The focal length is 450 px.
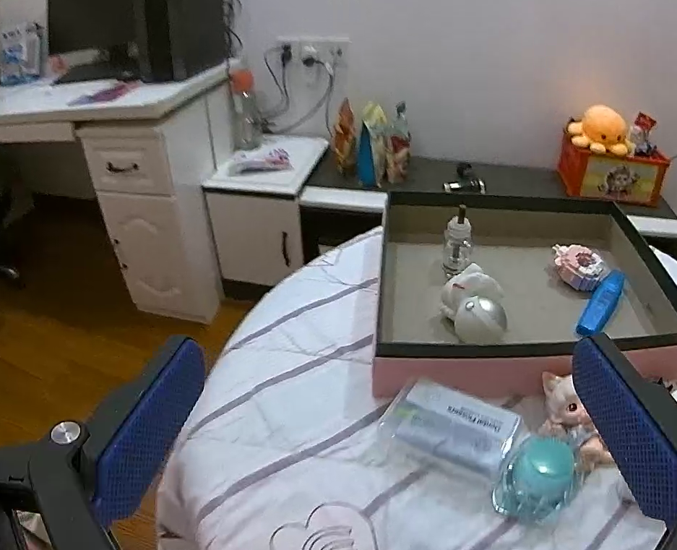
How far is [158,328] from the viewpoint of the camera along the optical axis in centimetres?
141.0

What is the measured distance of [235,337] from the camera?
401mm

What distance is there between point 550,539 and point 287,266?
1.208m

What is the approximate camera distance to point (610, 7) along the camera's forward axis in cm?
100.2

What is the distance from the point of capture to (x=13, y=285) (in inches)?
61.16

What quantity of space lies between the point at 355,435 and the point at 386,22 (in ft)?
4.190

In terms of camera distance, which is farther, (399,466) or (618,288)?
(618,288)

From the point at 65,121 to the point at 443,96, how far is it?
1.175 metres

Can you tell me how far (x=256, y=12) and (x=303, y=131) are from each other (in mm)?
449

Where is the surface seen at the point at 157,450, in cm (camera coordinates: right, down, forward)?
(-4.0, 3.9, 8.7)

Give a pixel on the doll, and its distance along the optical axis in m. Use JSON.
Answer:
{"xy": [565, 408], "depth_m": 0.284}

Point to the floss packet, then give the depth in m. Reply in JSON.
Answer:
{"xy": [454, 430], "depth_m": 0.278}

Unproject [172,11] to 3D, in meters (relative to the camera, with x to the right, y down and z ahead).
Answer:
(-0.483, -0.702, 1.013)

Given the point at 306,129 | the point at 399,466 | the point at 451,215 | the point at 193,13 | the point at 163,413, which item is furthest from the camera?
the point at 306,129

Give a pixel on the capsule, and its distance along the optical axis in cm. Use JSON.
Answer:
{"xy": [535, 477], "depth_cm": 24.8}

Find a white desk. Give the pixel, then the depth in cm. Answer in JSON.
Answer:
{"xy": [105, 109], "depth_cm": 100.4}

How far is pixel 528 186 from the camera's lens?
1274 mm

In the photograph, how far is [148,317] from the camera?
1448mm

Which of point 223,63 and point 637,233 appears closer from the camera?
point 637,233

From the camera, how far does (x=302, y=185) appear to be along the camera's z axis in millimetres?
1262

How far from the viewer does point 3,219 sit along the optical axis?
142.9cm
